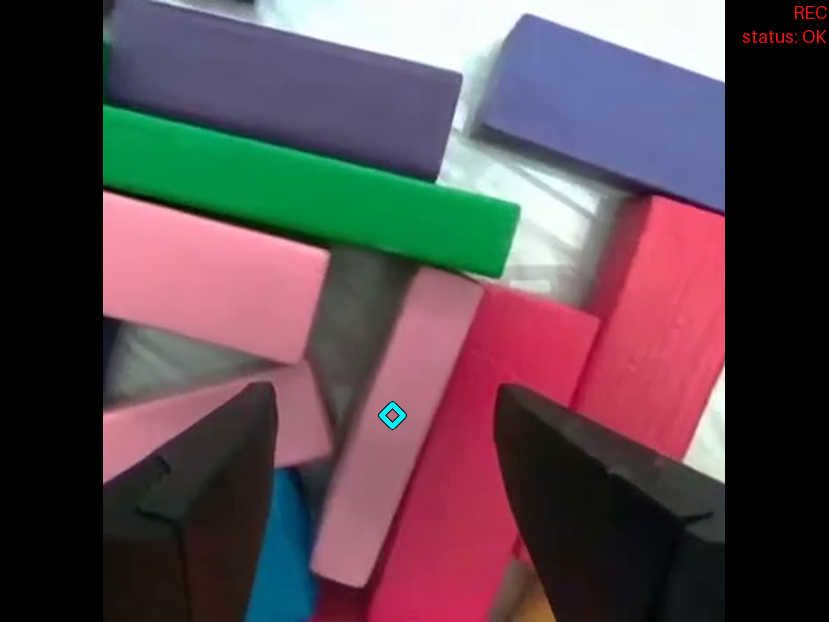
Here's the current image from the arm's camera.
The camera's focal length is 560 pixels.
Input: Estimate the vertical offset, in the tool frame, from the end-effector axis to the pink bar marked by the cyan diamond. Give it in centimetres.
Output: Down: 0.8cm
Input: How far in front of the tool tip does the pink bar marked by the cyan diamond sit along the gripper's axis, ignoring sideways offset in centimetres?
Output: 1.1cm
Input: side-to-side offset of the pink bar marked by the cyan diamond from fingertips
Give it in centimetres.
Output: Right: 0.2cm
